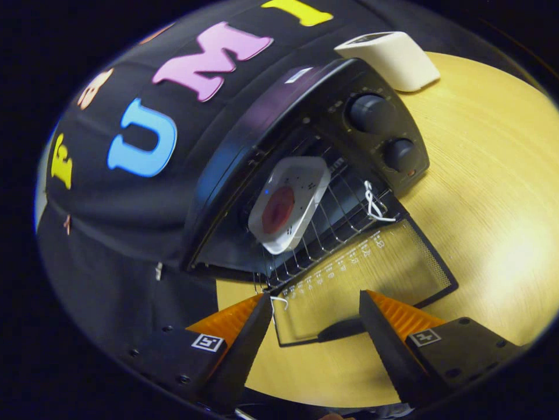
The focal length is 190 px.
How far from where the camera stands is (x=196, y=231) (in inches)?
7.52

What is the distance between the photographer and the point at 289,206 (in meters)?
0.264

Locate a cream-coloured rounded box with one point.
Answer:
[395, 58]

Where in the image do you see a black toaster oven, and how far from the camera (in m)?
(264, 134), 0.129 m

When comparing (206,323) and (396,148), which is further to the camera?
(396,148)

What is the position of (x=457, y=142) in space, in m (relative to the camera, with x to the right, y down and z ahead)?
(0.243, -0.118, 0.163)

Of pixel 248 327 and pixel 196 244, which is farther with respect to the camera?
pixel 196 244

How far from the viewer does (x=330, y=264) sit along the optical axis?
27.3 centimetres

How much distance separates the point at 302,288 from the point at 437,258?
22.1 centimetres

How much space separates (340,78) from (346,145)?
66 millimetres

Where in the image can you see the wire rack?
[333, 227]

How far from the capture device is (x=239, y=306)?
0.121m

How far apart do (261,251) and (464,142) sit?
1.269 ft

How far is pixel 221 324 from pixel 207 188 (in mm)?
165

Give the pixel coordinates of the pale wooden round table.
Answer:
(508,193)

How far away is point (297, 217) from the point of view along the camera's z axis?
0.806 ft

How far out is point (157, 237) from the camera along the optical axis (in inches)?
34.80

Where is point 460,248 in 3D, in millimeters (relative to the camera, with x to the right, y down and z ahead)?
(193, 47, 133)

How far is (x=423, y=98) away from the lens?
0.748 feet

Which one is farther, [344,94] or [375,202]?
[375,202]

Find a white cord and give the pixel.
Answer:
[372,206]

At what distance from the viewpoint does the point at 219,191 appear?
0.522 feet
